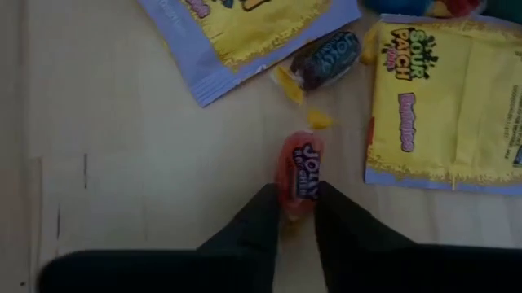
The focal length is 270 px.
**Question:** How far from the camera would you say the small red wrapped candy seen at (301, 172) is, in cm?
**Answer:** 9.5 centimetres.

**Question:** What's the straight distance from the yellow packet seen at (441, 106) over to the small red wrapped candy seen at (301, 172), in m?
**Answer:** 0.067 metres.

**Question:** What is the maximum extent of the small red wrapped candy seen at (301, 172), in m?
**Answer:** 0.034 metres.

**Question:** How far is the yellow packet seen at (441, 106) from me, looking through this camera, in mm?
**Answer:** 109 millimetres.

